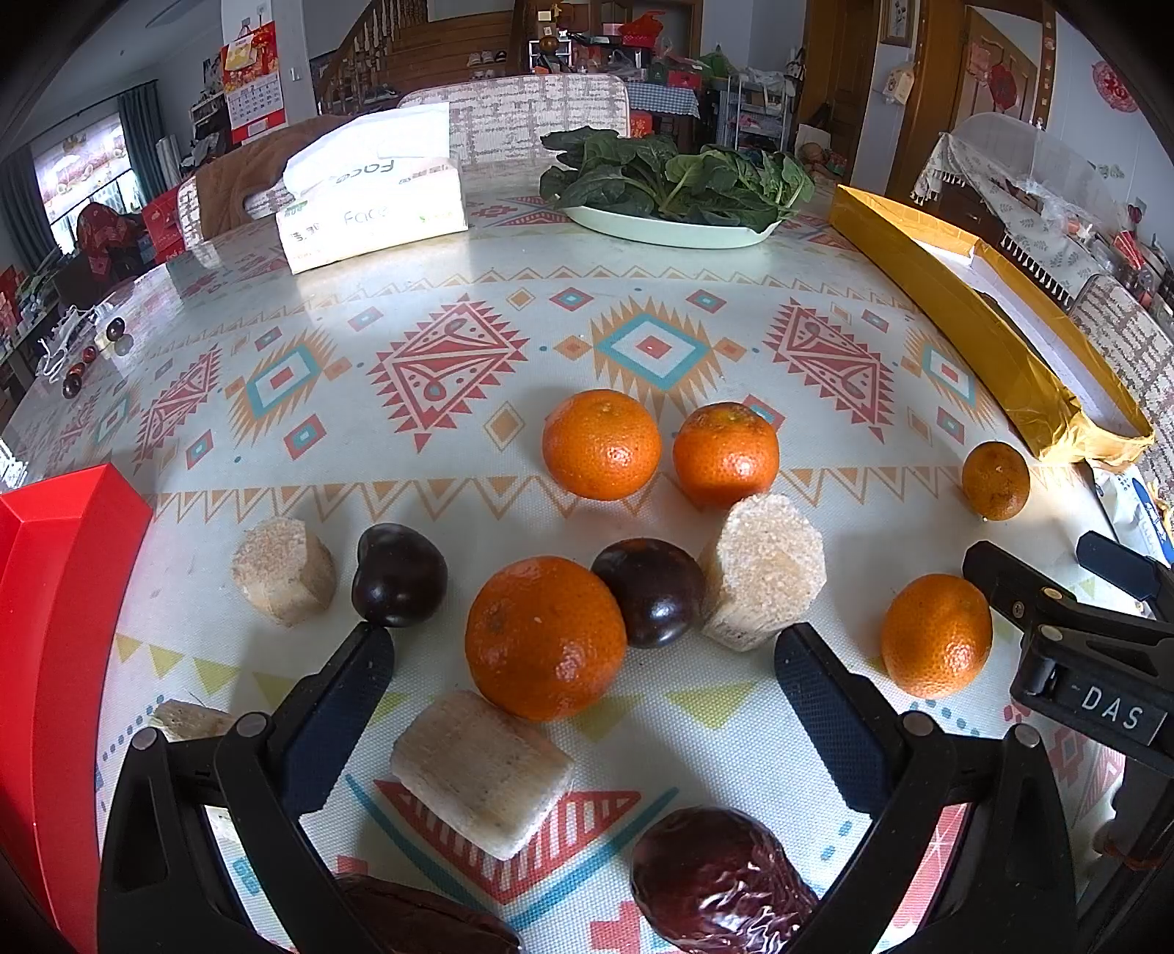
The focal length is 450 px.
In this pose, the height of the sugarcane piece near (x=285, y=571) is 2cm.
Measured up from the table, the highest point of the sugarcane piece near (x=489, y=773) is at 3cm.
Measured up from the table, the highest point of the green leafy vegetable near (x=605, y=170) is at 6cm.
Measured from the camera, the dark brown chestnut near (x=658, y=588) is 10cm away.
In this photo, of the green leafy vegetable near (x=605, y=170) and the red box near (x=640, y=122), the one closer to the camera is the green leafy vegetable.
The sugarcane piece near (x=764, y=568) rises 3cm from the table.
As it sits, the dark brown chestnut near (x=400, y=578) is 2cm tall.
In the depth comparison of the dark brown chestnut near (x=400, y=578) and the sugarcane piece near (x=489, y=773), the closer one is the sugarcane piece.
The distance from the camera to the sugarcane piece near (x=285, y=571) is 10cm.
